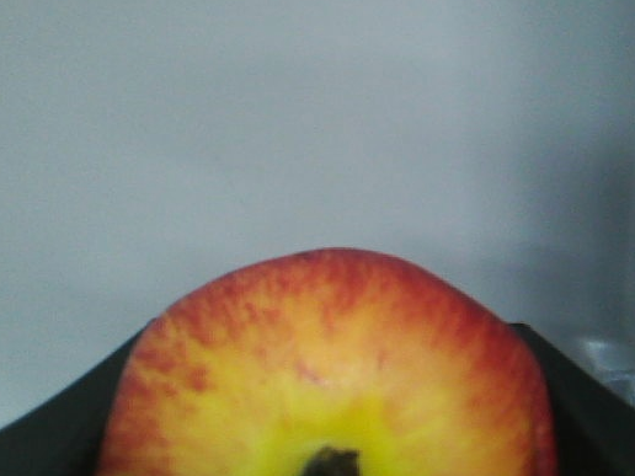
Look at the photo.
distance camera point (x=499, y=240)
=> Looks like 0.177 meters.
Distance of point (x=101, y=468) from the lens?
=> 0.081 meters from the camera.
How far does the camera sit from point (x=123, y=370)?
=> Around 0.089 meters.
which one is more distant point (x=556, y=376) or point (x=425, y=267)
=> Farther: point (x=425, y=267)
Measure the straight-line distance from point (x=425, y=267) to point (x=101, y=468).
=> 0.120 meters
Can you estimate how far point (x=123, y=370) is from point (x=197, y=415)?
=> ~0.015 meters
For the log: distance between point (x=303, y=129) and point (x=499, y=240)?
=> I'd say 0.066 meters.
